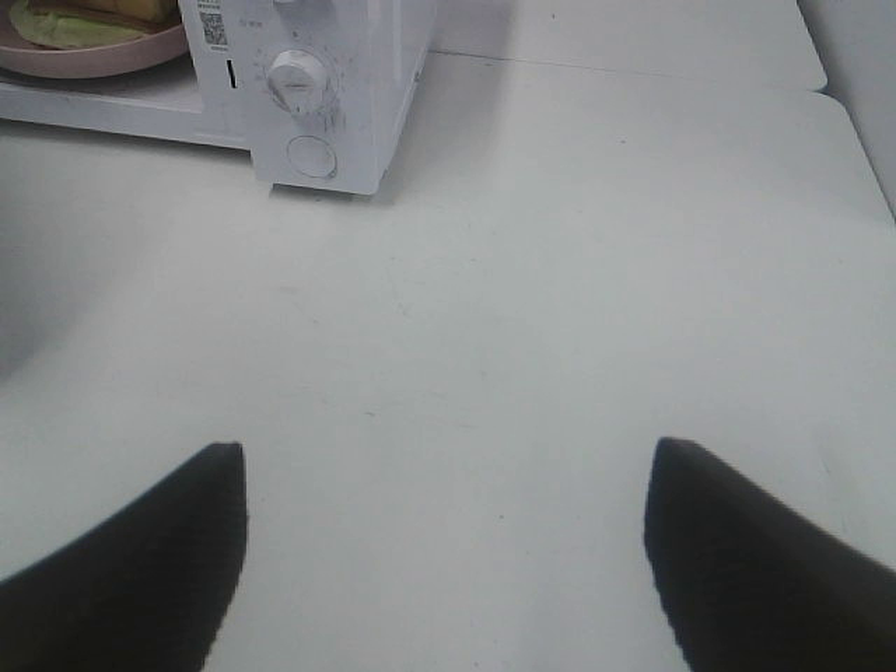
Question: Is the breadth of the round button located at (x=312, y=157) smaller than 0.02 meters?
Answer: nope

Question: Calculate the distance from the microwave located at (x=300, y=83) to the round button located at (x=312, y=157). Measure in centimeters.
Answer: 7.0 centimeters

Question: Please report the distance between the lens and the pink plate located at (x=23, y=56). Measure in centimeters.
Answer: 51.4 centimeters

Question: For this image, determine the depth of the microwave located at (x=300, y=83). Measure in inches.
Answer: 17.3 inches

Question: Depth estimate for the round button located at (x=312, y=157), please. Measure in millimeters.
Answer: 501 millimeters

